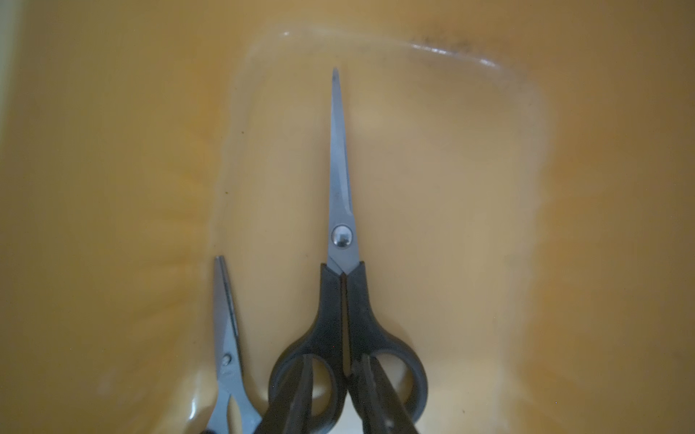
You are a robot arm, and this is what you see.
Prompt: Sideways adjustment for the grey-bladed scissors located at x=228, y=360?
Response: left by 4.5 centimeters

Prompt: how far up or down should you move the gripper, in its own frame, to line up on the grey-bladed scissors located at x=228, y=360?
Response: down by 0.1 centimeters

